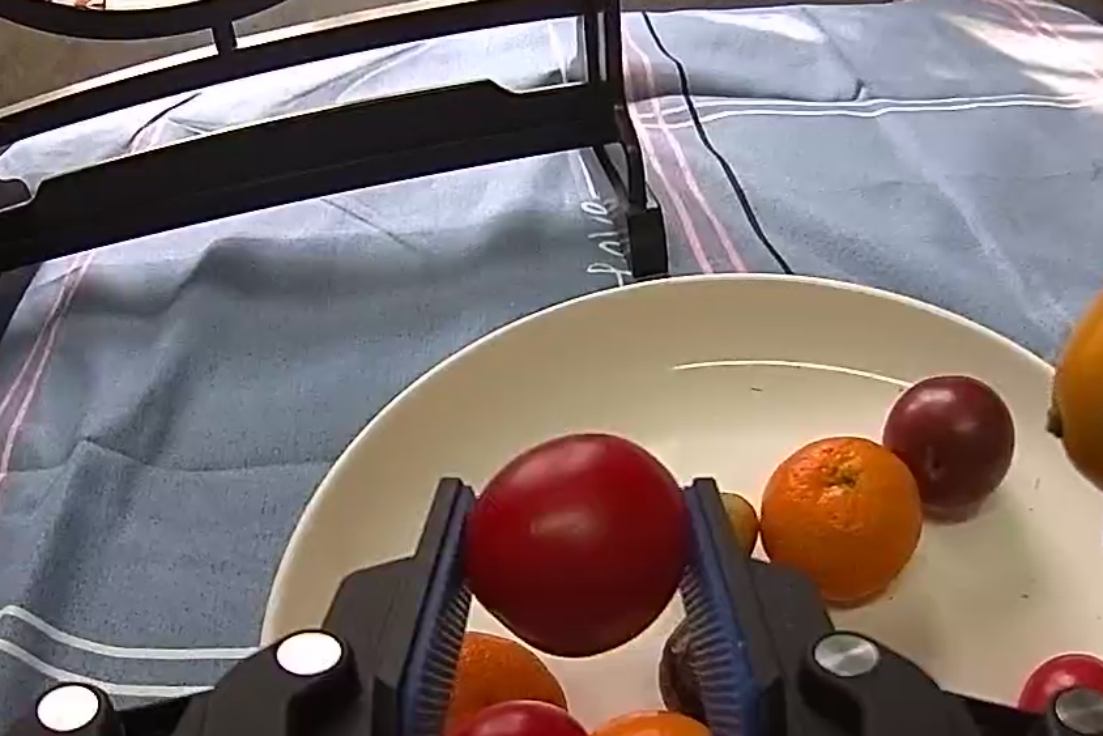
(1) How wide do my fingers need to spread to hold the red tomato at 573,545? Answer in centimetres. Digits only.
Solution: 2.9
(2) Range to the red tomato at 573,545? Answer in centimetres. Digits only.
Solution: 10.0
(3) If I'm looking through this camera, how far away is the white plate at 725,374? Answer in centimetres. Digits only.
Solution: 26.9
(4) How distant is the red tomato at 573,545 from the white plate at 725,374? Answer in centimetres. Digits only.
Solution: 17.8
